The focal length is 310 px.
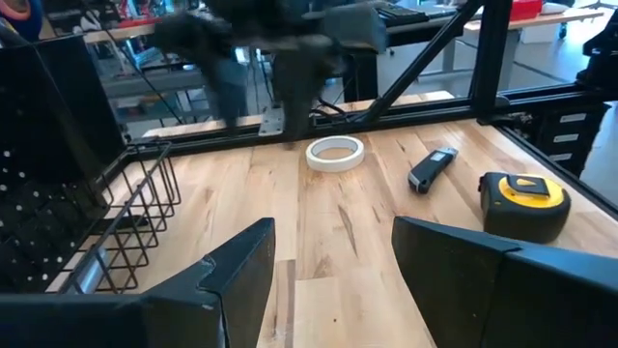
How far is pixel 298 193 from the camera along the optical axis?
472mm

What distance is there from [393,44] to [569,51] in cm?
332.0

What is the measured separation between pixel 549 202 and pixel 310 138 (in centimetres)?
40.8

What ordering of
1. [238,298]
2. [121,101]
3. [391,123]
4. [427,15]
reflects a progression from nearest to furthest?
[238,298] < [391,123] < [427,15] < [121,101]

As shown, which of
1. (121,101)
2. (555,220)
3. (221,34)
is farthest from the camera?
(121,101)

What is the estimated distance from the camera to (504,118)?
576 millimetres

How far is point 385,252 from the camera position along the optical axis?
0.350 m

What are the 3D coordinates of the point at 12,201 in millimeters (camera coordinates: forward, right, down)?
(320, -309, 25)

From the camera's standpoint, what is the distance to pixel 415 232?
93 millimetres

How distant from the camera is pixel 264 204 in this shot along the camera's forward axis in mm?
460

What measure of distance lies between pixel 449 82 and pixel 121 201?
3.082 m

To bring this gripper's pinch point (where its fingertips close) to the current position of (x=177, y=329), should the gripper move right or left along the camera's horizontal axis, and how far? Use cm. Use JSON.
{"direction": "left", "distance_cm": 2.8}

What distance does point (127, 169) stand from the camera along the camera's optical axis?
617 millimetres

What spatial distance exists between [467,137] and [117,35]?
77.15 inches

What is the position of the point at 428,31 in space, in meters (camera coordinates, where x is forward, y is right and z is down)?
(1.027, 0.385, -0.481)

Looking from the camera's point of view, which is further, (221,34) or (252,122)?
(252,122)

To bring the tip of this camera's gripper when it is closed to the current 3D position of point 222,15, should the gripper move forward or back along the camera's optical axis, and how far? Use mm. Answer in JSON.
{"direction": "forward", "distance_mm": 125}

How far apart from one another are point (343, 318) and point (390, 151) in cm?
32.5

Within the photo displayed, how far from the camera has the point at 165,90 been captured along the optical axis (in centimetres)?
203.9

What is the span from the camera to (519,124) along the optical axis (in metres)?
0.603

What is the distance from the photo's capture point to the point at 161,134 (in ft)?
2.367

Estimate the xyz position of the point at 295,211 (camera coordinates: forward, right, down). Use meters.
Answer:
(0.436, -0.022, 0.047)

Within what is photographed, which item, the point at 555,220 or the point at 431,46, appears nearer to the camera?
the point at 555,220

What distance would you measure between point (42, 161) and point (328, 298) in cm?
32.7

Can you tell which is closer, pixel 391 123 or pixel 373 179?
pixel 373 179

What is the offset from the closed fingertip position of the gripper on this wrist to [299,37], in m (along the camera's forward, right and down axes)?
(0.114, -0.019, -0.119)

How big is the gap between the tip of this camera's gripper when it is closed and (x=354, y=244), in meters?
0.269
